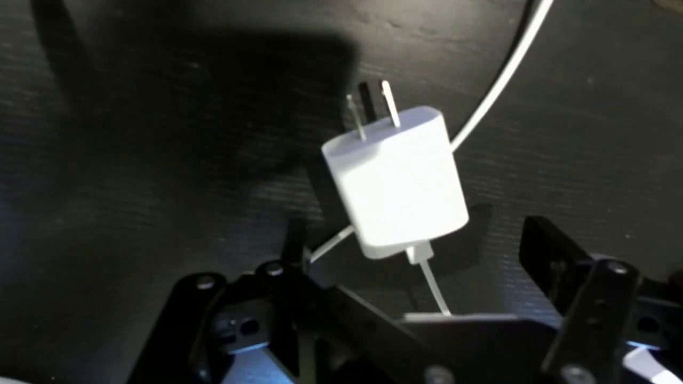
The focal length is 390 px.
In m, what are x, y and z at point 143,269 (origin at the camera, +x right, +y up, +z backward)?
(-0.084, -0.032, -0.164)

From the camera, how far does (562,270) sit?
131mm

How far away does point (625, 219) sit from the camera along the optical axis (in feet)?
0.663

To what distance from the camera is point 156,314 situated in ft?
0.571

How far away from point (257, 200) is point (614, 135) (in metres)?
0.162

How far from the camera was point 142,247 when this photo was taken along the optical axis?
0.159 m

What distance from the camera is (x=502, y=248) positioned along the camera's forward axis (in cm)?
19.5

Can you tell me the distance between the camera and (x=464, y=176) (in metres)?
0.173

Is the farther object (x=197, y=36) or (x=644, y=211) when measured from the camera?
(x=644, y=211)

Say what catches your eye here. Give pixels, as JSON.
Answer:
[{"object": "white cable", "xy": [433, 287]}]

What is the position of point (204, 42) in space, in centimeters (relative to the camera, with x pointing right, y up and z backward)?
(-4.7, 5.1, -13.2)

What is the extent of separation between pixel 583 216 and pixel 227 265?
0.567ft

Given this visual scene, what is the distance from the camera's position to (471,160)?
17.0cm

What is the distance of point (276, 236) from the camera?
168 mm

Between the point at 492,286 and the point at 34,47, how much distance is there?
0.704ft

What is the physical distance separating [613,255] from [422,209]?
0.143m

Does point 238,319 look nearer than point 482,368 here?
No

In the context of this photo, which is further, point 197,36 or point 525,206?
point 525,206
